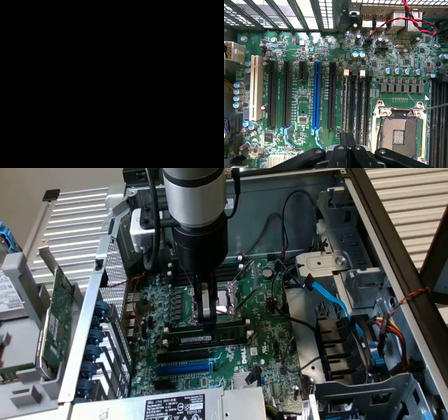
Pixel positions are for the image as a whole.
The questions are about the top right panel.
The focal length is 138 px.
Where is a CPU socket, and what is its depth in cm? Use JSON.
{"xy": [400, 131], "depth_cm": 19.3}
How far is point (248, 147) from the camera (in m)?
0.192
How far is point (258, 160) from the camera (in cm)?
19.3
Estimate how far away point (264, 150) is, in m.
0.193
